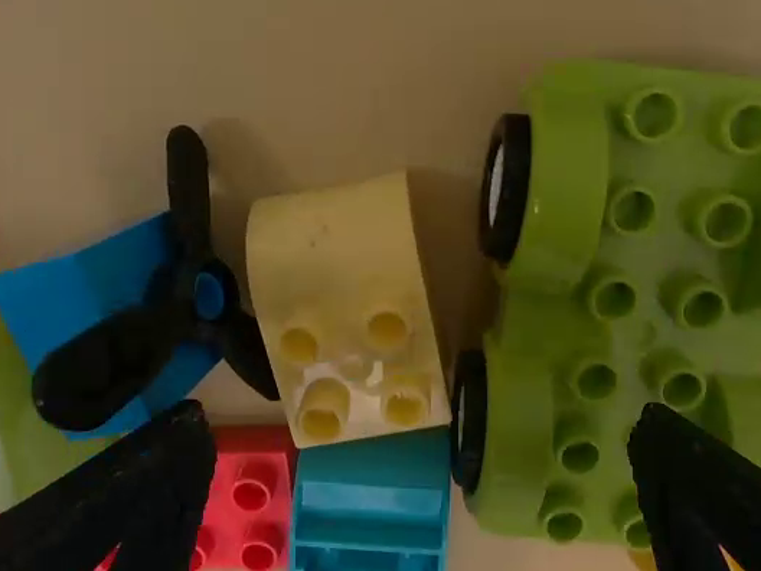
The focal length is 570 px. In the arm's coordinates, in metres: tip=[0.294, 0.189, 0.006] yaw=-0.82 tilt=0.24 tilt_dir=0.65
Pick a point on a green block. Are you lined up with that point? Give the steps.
Green block: at (3, 454)
Where the gripper would land: (418, 393)
Error right in the picture ≈ -0.075 m
Error up in the picture ≈ -0.007 m
Picture right, in the arm's axes = (cos(yaw), sin(yaw)) = (cos(-0.82), sin(-0.82)) = (0.682, -0.731)
Picture up, in the arm's axes = (-sin(yaw), cos(yaw)) = (0.731, 0.682)
Move = error right · picture right + error up · picture up = -0.075 · (0.682, -0.731) + (-0.007) · (0.731, 0.682) = (-0.056, 0.050) m
New position = tip + move = (0.294, 0.189) + (-0.056, 0.050) = (0.238, 0.239) m
Length of the move = √((-0.056)² + 0.050²) = 0.075 m
Lined up (within 0.02 m)? 0.075 ≥ 0.02, so no
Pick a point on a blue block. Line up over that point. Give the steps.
Blue block: at (371, 498)
Where the gripper would land: (418, 393)
Error right in the picture ≈ -0.010 m
Error up in the picture ≈ -0.024 m
Picture right, in the arm's axes = (cos(yaw), sin(yaw)) = (cos(-0.82), sin(-0.82)) = (0.682, -0.731)
Picture up, in the arm's axes = (-sin(yaw), cos(yaw)) = (0.731, 0.682)
Move = error right · picture right + error up · picture up = -0.010 · (0.682, -0.731) + (-0.024) · (0.731, 0.682) = (-0.024, -0.009) m
New position = tip + move = (0.294, 0.189) + (-0.024, -0.009) = (0.270, 0.180) m
Length of the move = √((-0.024)² + (-0.009)²) = 0.026 m
Lined up already (within 0.02 m)? 0.026 ≥ 0.02, so no
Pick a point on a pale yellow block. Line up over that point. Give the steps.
Pale yellow block: at (339, 296)
Where the gripper would land: (418, 393)
Error right in the picture ≈ -0.014 m
Error up in the picture ≈ 0.020 m
Picture right, in the arm's axes = (cos(yaw), sin(yaw)) = (cos(-0.82), sin(-0.82)) = (0.682, -0.731)
Picture up, in the arm's axes = (-sin(yaw), cos(yaw)) = (0.731, 0.682)
Move = error right · picture right + error up · picture up = -0.014 · (0.682, -0.731) + 0.020 · (0.731, 0.682) = (0.005, 0.024) m
New position = tip + move = (0.294, 0.189) + (0.005, 0.024) = (0.299, 0.213) m
Length of the move = √(0.005² + 0.024²) = 0.025 m
Lined up already (within 0.02 m)? 0.025 ≥ 0.02, so no
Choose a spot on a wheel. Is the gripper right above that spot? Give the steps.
Wheel: at (506, 182)
Where the gripper would land: (418, 393)
Error right in the picture ≈ 0.015 m
Error up in the picture ≈ 0.042 m
Picture right, in the arm's axes = (cos(yaw), sin(yaw)) = (cos(-0.82), sin(-0.82)) = (0.682, -0.731)
Picture up, in the arm's axes = (-sin(yaw), cos(yaw)) = (0.731, 0.682)
Move = error right · picture right + error up · picture up = 0.015 · (0.682, -0.731) + 0.042 · (0.731, 0.682) = (0.041, 0.018) m
New position = tip + move = (0.294, 0.189) + (0.041, 0.018) = (0.335, 0.207) m
Length of the move = √(0.041² + 0.018²) = 0.045 m
Lined up (within 0.02 m)? 0.045 ≥ 0.02, so no
